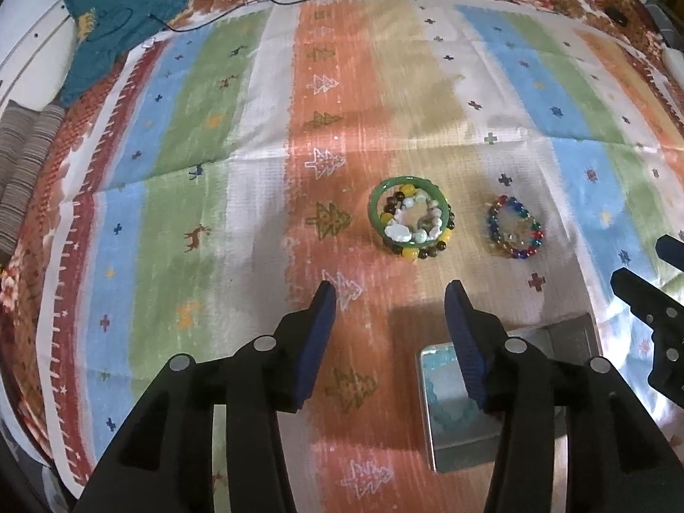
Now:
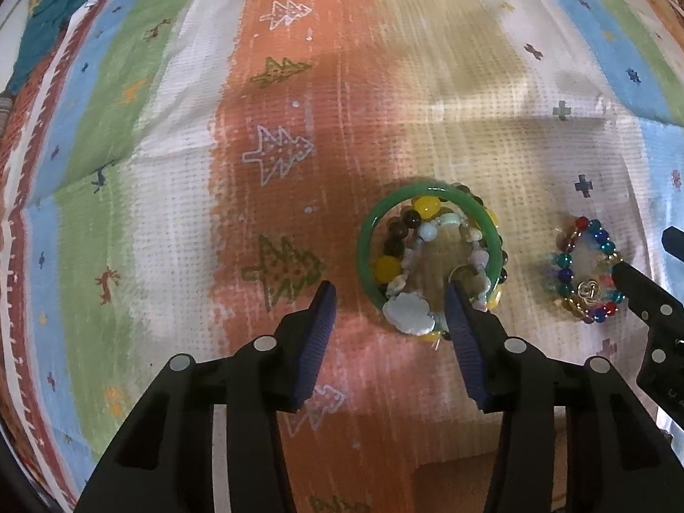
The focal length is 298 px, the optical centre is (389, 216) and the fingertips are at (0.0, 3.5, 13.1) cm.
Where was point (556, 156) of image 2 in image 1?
[485, 163]
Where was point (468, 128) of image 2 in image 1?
[431, 151]
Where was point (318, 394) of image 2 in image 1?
[346, 286]
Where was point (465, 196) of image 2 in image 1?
[429, 184]
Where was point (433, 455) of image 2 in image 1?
[419, 336]
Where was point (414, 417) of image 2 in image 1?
[405, 308]
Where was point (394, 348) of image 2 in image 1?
[391, 263]
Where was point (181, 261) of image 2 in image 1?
[263, 218]
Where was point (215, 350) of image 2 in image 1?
[285, 261]
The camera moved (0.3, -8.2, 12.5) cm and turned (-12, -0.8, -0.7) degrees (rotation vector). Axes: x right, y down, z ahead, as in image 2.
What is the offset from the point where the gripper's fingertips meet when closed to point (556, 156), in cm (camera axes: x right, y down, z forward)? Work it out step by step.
Same point in image 1: (485, 163)
Lens distortion: too large to triangulate
Depth ≈ 17.0 cm
Right of the camera ≈ 10.9 cm
Down from the camera ≈ -3.9 cm
Offset = (right, down, depth) - fingertips = (10.9, -3.9, 17.0) - (0.0, 3.5, 13.1) = (10.9, -7.4, 3.9) cm
Between the fingers? no
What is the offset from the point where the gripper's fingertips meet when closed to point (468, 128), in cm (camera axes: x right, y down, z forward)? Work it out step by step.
Same point in image 1: (431, 151)
Lens distortion: small
With the camera's turn undone = (431, 151) rotated by (12, 0.8, 0.7) degrees = (440, 82)
Disparity in y = 82 - 128 = -46 px
Pixels from centre = 82 - 216 = -134 px
Depth = (focal length * move down - pixels from centre * move ahead) / disparity = (298 * (-8.2) - (-134) * 12.5) / (-46) = (-2443.6 - (-1675)) / (-46) = -768.6 / (-46) = 16.7 cm
Right of the camera ≈ 4.7 cm
Down from the camera ≈ -5.3 cm
Offset = (right, down, depth) - fingertips = (4.7, -5.3, 16.7) - (0.0, 3.5, 13.1) = (4.7, -8.8, 3.6) cm
Between the fingers? no
